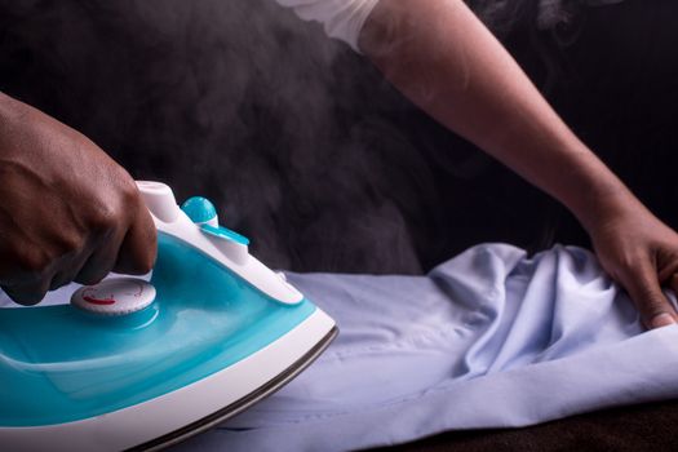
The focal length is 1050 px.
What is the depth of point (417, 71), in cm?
78.7
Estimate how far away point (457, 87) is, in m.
0.77
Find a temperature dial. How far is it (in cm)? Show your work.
Position in the image: (115, 296)
Edges: (71, 300), (154, 292)
Span in pixels = √((154 - 71)² + (300 - 292)²) = 83 px
Real span ≈ 4.8 cm
Depth = focal length · real span / span in pixels = 1050 · 4.8 / 83 = 60.7 cm
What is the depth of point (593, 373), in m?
0.57
